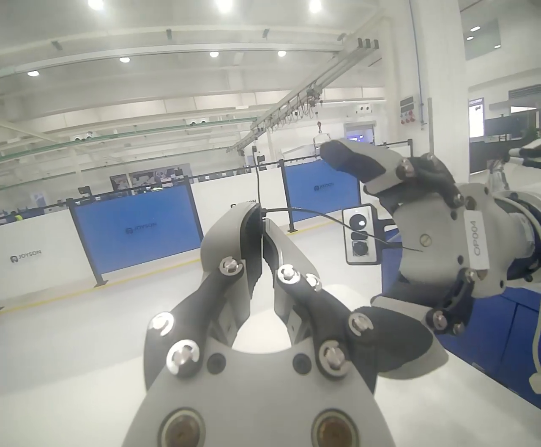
* **the surface at (118, 140) depth value (meters):** 5.67
* **the surface at (274, 343) depth (meters):** 0.47
* **Euclidean distance the surface at (389, 416) to the surface at (274, 343) (meters):** 0.25
* **the surface at (62, 275) ↔ the surface at (221, 36) distance (meters):** 4.57
* **camera depth of the surface at (199, 234) (meters):** 2.98
* **the surface at (133, 349) camera range (meters):** 1.48
* **camera depth of the surface at (62, 275) (meters):** 2.58
* **camera depth of the surface at (389, 416) (meters):** 0.29
